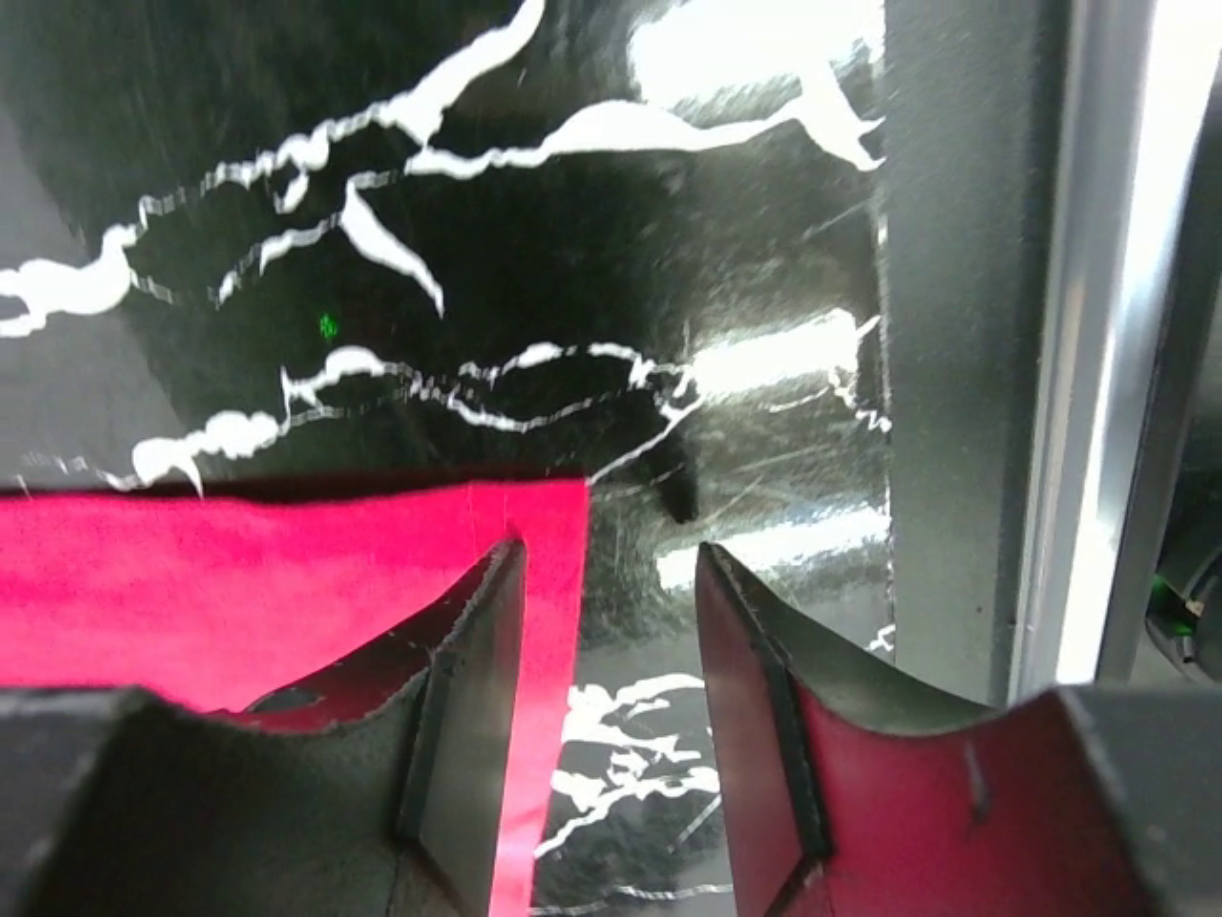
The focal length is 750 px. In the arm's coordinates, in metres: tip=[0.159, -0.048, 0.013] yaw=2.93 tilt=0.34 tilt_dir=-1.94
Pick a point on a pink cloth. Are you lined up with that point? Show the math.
Pink cloth: pixel (210, 602)
Where the gripper would land: (607, 535)
Offset right in the image: about -0.081 m
Offset up in the image: about -0.008 m
Image right, in the arm's axes = (cos(yaw), sin(yaw)) = (cos(2.93), sin(2.93)) = (-0.978, 0.210)
Image up, in the arm's axes = (-sin(yaw), cos(yaw)) = (-0.210, -0.978)
Move = offset right * image right + offset up * image up = -0.081 * (-0.978, 0.210) + (-0.008) * (-0.210, -0.978) = (0.081, -0.009) m
New position = tip + move = (0.159, -0.048) + (0.081, -0.009) = (0.240, -0.057) m
Length of the move = sqrt(0.081^2 + (-0.009)^2) = 0.081 m
Lined up (within 0.02 m)? 0.081 >= 0.02, so no
